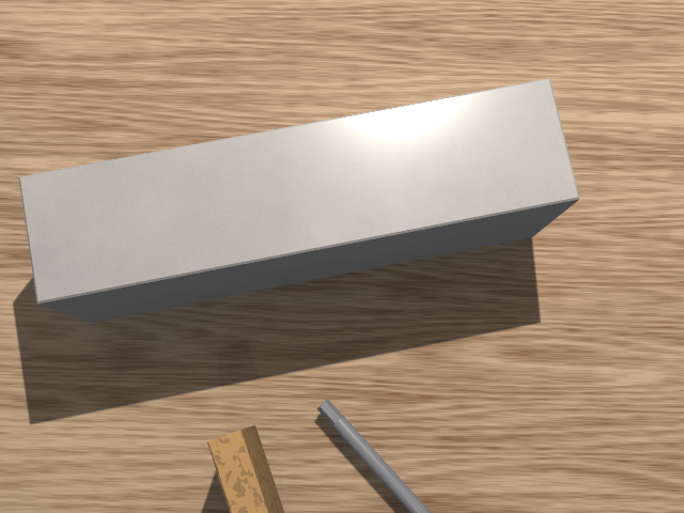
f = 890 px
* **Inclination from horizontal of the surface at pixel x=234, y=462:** 0°
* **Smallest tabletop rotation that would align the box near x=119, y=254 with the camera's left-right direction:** 11°
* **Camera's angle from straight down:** 9°
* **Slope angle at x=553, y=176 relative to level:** 0°
